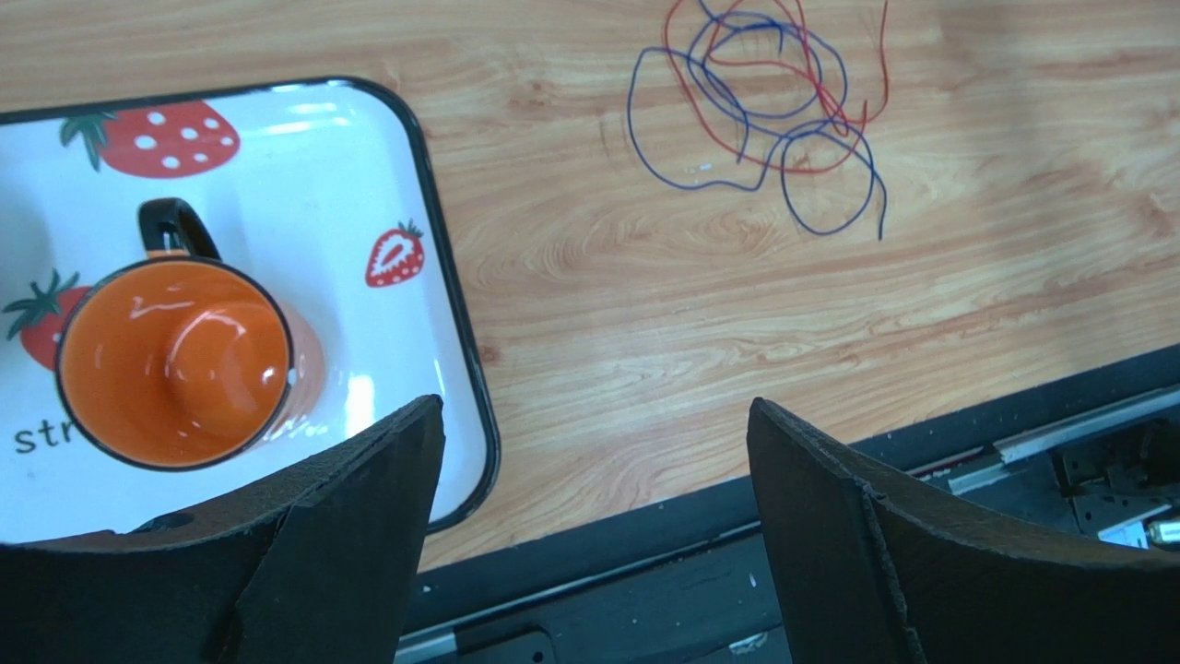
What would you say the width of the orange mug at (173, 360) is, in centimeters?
10.7 cm
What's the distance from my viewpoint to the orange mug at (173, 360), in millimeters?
309 mm
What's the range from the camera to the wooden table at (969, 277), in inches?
18.3 in
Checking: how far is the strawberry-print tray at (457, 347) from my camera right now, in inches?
13.9 in
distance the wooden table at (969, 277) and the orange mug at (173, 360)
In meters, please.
0.538 m
